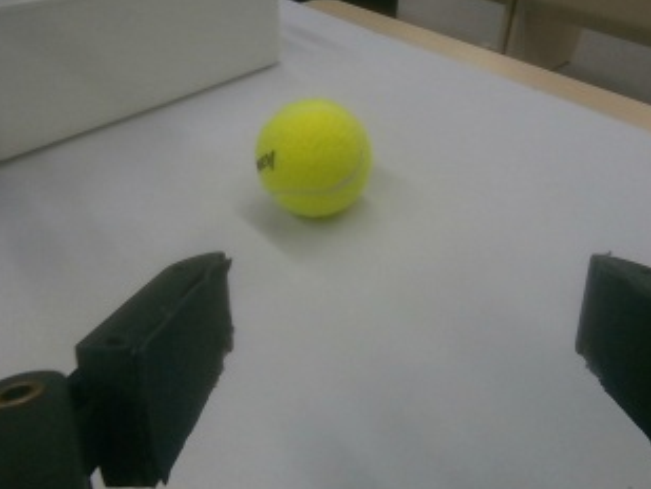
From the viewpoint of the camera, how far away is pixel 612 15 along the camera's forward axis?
4.427 feet

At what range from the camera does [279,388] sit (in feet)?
0.673

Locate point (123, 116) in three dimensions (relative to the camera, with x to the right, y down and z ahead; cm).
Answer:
(-15.8, -10.1, 37.5)

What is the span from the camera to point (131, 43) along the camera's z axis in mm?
349

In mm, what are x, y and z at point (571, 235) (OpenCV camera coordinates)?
(149, -6, 265)

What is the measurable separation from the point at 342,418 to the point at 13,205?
25.2 centimetres

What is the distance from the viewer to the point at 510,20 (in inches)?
62.34

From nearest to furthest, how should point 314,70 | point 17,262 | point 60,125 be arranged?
point 17,262, point 60,125, point 314,70

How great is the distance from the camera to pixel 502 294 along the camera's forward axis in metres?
0.236

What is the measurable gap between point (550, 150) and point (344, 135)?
0.591 ft

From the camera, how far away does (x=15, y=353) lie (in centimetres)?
22.6

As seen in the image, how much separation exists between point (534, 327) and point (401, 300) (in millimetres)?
68

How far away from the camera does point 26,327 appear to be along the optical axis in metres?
0.236

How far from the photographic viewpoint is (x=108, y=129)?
36.9 cm

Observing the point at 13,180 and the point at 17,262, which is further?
the point at 13,180

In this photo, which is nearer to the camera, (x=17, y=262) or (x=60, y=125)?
(x=17, y=262)

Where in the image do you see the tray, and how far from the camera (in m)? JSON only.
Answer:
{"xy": [95, 57], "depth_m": 0.338}

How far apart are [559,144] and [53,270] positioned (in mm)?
346
